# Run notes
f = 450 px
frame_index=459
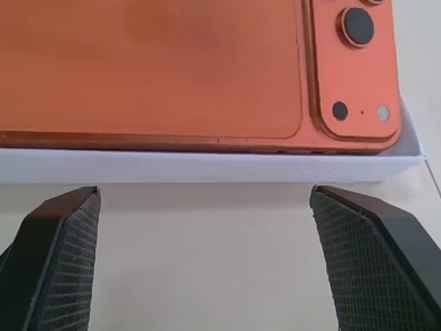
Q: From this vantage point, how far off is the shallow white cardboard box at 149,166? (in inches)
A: 5.4 in
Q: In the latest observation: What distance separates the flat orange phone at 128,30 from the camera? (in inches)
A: 5.4 in
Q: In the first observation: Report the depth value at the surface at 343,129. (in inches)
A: 6.9 in
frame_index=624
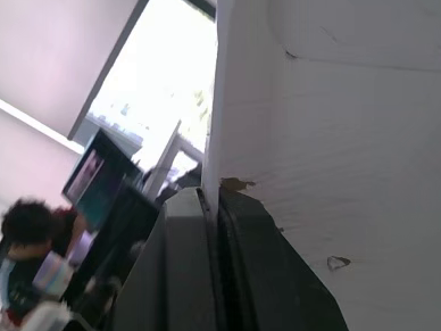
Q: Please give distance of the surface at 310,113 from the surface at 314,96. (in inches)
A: 0.2 in
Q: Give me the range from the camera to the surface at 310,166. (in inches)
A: 4.8 in
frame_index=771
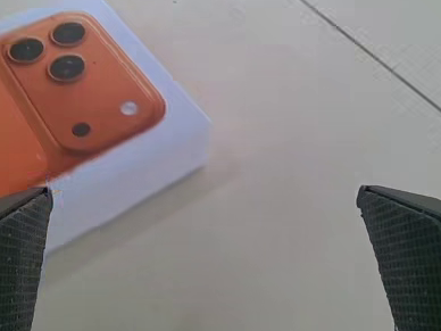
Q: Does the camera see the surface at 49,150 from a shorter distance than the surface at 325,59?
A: yes
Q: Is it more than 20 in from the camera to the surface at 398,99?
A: no
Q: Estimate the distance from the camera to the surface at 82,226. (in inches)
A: 6.6 in
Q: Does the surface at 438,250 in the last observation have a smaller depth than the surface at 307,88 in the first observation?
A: yes
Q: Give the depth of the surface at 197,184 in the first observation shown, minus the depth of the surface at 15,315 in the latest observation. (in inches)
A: 3.4 in
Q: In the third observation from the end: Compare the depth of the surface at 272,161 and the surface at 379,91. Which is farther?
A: the surface at 379,91
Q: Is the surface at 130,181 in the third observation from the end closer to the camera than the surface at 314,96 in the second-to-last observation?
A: no
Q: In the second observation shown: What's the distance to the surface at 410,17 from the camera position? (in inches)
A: 5.2 in
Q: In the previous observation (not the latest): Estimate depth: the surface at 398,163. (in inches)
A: 5.0 in
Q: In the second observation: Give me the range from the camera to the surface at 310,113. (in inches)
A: 4.9 in
